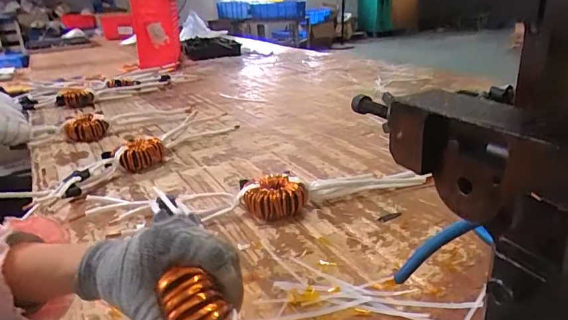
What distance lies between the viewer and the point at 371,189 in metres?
0.610

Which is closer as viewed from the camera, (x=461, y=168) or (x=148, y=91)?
(x=461, y=168)

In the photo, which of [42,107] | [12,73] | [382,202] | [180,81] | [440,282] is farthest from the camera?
[12,73]

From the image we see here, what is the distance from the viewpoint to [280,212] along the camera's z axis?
0.572 metres

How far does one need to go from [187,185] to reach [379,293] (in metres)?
0.390

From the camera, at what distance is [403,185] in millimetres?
615

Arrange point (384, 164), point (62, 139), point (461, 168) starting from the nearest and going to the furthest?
point (461, 168) → point (384, 164) → point (62, 139)

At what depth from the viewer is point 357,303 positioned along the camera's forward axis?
413 mm

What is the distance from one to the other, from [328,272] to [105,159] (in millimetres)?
479

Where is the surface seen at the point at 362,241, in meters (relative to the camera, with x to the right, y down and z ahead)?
(0.097, 0.101, 0.507)

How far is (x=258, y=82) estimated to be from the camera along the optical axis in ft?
4.416

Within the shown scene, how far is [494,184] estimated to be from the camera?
0.181m

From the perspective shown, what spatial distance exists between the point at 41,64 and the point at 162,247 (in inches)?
85.25

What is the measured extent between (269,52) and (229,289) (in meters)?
1.913

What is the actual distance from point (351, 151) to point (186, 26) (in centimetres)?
184.7

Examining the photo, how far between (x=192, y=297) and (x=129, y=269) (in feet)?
0.182

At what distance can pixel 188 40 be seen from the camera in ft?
7.451

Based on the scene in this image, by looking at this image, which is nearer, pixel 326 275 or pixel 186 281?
pixel 186 281

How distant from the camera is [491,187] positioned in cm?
18.2

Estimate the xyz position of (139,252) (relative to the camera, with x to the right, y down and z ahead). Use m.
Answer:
(-0.101, 0.065, 0.287)

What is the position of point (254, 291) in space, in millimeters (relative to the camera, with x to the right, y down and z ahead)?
(-32, 141, 441)

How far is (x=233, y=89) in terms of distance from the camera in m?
1.382

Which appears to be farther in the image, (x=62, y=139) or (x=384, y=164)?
(x=62, y=139)
